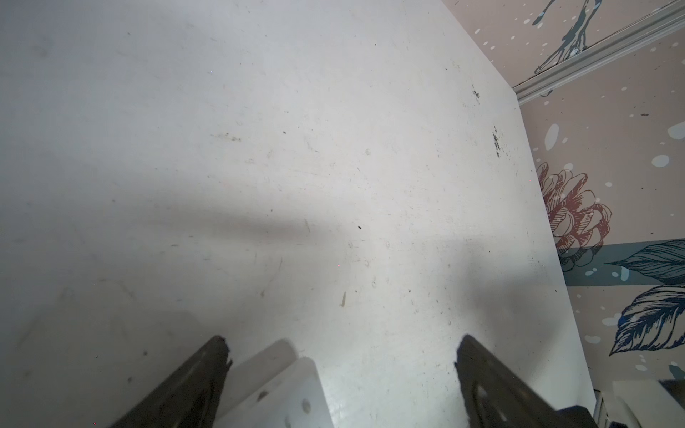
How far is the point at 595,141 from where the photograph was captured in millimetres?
581

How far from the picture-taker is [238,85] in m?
0.133

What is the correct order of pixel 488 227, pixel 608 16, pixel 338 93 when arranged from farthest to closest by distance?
pixel 608 16, pixel 488 227, pixel 338 93

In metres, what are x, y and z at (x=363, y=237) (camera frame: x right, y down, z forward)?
(0.016, 0.018, 0.170)

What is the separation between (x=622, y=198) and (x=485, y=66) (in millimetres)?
418

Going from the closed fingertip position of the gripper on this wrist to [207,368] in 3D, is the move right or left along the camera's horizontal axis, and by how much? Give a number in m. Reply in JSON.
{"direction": "left", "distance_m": 0.043}

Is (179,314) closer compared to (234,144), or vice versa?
(179,314)

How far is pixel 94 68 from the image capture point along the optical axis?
0.310 feet

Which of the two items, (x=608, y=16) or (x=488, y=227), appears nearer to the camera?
(x=488, y=227)

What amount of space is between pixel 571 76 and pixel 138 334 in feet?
3.051

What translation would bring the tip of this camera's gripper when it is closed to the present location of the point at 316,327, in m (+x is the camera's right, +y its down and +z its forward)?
(-0.013, 0.010, 0.038)

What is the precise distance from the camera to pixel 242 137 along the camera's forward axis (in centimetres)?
12.8

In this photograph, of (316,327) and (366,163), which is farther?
(366,163)

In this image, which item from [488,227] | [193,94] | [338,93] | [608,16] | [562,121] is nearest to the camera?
[193,94]

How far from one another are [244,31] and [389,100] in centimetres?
13.6

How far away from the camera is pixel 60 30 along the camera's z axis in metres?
0.090

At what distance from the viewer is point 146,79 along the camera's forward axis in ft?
0.344

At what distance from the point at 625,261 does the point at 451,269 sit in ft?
1.958

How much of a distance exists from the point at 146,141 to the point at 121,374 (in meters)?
0.081

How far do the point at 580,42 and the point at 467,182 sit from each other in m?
0.588

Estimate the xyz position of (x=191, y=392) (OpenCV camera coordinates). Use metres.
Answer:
(-0.044, 0.050, 0.070)

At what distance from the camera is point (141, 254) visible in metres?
0.092

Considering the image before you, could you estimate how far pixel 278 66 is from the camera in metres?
0.153

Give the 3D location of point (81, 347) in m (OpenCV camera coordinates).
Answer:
(-0.084, 0.042, 0.077)

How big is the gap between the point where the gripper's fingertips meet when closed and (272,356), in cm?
4.0

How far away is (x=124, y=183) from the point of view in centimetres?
9.3

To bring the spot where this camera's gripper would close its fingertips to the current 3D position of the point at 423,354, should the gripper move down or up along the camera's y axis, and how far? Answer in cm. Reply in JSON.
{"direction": "down", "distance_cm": 5.3}
